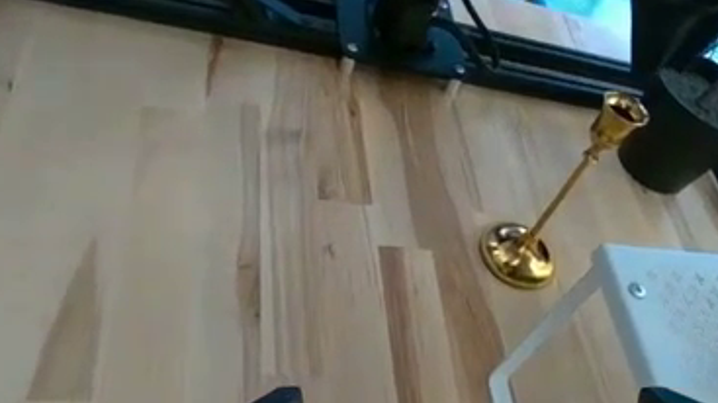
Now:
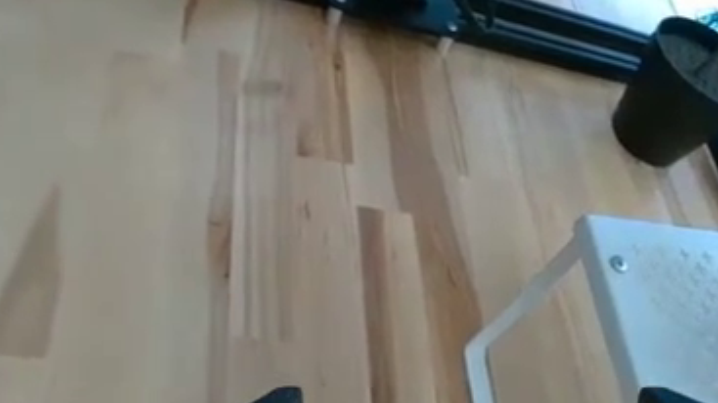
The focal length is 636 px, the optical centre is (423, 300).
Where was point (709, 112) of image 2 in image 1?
[712, 140]
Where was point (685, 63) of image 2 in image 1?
[687, 94]
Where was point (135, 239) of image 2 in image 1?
[170, 285]
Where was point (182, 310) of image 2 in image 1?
[217, 351]
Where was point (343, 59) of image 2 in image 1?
[358, 106]
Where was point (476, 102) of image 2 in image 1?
[486, 140]
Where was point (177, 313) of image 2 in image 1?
[211, 355]
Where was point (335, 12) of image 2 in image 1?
[348, 62]
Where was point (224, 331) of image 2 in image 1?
[256, 370]
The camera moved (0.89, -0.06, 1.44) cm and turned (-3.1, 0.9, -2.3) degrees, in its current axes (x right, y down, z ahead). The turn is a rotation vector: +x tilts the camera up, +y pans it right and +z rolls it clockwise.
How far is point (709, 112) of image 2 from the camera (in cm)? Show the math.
In image 1: (712, 140)
Lens distortion: small
Without the rotation = (712, 140) rotated by (3.1, -0.9, 2.3) degrees = (711, 116)
Disparity in y = 116 - 112 = 4 px, too small to triangulate
Estimated depth ≈ 55.5 cm
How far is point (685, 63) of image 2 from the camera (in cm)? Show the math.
In image 1: (687, 94)
Lens distortion: small
Without the rotation = (687, 94) rotated by (3.1, -0.9, 2.3) degrees = (689, 68)
Disparity in y = 68 - 63 = 5 px, too small to triangulate
Estimated depth ≈ 58.3 cm
